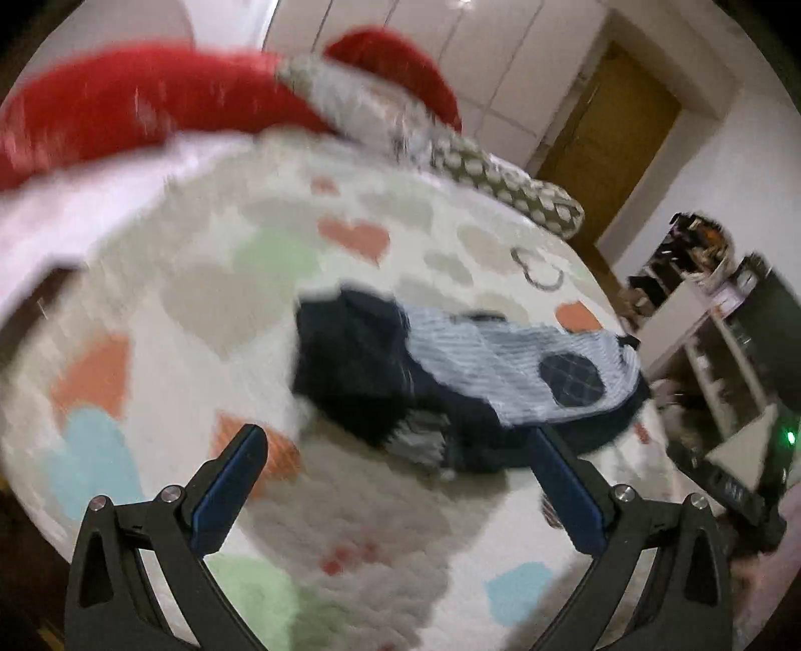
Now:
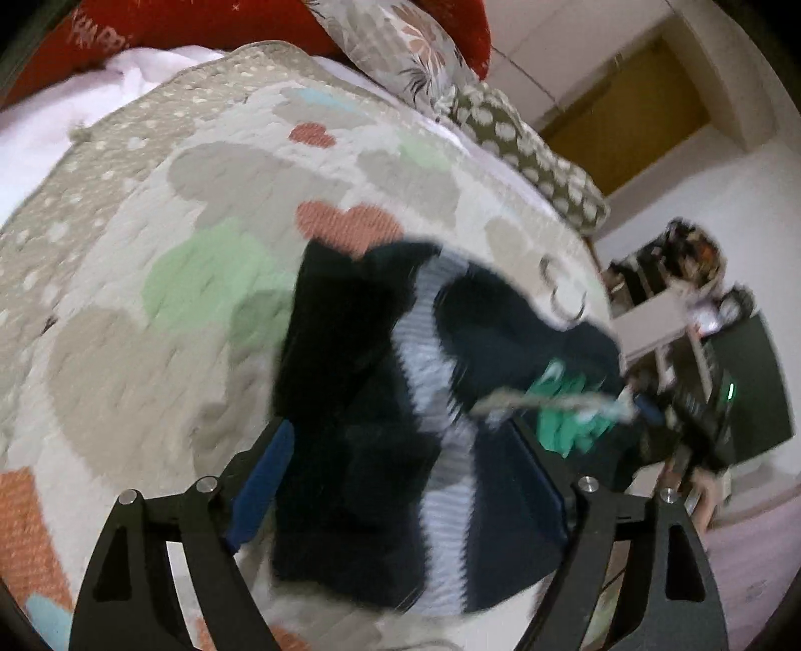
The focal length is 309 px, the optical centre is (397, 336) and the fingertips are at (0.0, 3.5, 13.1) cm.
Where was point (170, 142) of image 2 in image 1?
[233, 193]
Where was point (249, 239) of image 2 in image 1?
[290, 237]
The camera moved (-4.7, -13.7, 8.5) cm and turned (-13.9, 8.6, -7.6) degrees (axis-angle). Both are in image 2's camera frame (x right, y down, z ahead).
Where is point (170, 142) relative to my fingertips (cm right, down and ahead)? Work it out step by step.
In image 1: (233, 193)
Lens distortion: too large to triangulate
Depth ≈ 16.1 cm
Right of the camera ≈ -18.4 cm
Down from the camera ≈ -15.8 cm
From the fingertips = (right, down, depth) - fingertips = (-18.4, -15.8, 16.1) - (0.0, 3.5, 13.1) = (-18.4, -19.3, 3.0) cm
Between the fingers? no
